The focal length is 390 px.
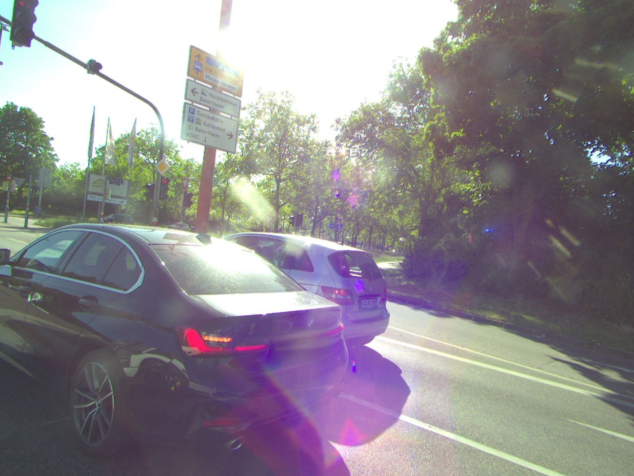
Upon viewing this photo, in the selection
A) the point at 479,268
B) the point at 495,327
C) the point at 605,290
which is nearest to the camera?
the point at 495,327

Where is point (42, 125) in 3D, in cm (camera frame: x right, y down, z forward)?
(-4002, -1584, 6042)

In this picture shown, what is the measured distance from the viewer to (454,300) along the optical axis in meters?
13.0

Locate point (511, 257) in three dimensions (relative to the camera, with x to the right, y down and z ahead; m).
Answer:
(7.41, 0.72, 14.41)

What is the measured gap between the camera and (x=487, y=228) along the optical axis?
16.7 meters

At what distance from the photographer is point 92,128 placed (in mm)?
34592

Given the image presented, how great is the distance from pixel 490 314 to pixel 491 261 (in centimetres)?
449

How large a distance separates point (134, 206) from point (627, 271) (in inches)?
3051

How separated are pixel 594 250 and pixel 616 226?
157 cm

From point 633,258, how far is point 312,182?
2899cm

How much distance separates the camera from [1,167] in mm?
52908

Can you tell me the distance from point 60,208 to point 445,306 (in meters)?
65.7

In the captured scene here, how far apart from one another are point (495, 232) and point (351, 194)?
62.9ft

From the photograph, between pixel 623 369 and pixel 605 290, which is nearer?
pixel 623 369

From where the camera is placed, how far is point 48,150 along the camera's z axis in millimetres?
58147

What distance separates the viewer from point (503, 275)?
13786 millimetres

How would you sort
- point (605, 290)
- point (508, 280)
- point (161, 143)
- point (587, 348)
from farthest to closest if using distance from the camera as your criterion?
point (161, 143) → point (508, 280) → point (605, 290) → point (587, 348)

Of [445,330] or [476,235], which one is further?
[476,235]

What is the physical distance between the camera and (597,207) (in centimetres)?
1410

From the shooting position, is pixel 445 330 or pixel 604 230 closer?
pixel 445 330

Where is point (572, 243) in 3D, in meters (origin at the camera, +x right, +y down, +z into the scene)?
(9.47, 0.20, 13.93)

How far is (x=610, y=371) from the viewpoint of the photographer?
6.70 m

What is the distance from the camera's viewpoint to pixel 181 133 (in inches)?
504
